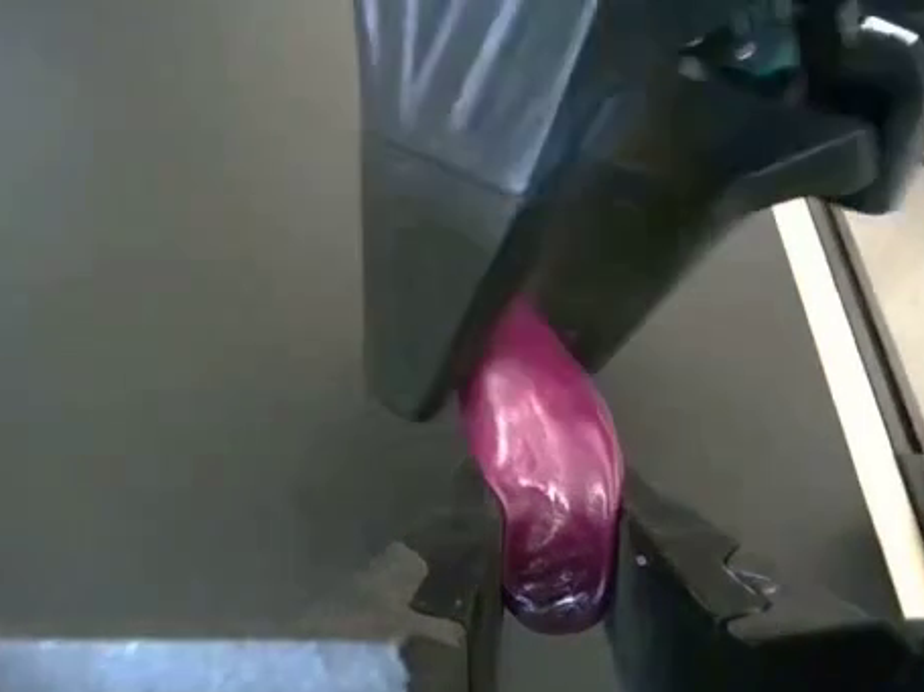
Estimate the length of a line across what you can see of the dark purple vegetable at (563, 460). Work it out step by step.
True span ≈ 1.7 cm
Edge pixels: (484, 479), (621, 447)
Apparent span = √((621 − 484)² + (479 − 447)²) = 141 px
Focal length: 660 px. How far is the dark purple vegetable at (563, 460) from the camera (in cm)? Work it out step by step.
Depth = focal length × true span / apparent span = 660 × 1.7 / 141 = 8.0 cm
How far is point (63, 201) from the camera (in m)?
0.16
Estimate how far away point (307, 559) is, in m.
0.14
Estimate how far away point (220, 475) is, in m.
0.14
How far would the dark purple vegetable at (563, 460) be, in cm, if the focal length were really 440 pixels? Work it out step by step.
Depth = focal length × true span / apparent span = 440 × 1.7 / 141 = 5.3 cm
